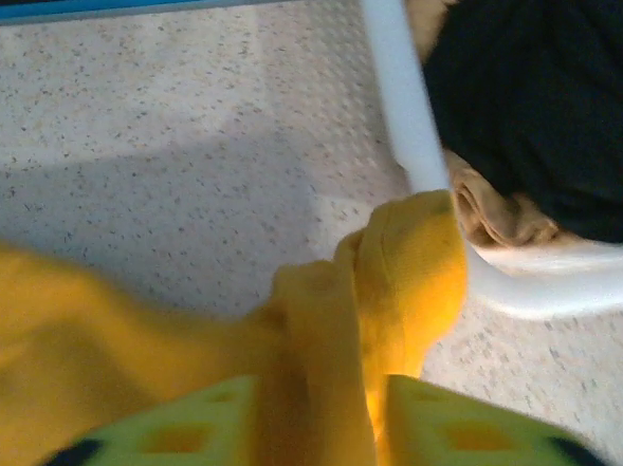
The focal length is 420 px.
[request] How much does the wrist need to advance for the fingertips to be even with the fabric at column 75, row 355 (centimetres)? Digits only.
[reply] 8.9
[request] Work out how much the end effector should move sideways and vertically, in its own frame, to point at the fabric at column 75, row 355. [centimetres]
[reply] left: 12.1, down: 6.8
